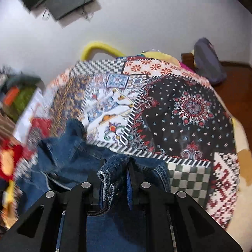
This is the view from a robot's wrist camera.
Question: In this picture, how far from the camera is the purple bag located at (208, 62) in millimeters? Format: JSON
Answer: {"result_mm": 812}

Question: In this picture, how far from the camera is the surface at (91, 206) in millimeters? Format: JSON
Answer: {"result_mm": 60}

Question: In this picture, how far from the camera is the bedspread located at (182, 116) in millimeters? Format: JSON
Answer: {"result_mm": 243}

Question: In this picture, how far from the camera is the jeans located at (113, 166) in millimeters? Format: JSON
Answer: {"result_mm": 95}

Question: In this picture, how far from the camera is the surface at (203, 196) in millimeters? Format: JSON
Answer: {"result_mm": 149}

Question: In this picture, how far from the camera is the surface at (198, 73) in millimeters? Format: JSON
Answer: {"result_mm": 938}

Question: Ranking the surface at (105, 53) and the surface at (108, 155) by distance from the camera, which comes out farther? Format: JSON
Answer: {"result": "surface at (105, 53)"}

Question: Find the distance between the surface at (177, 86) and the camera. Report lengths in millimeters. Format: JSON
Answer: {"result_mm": 292}

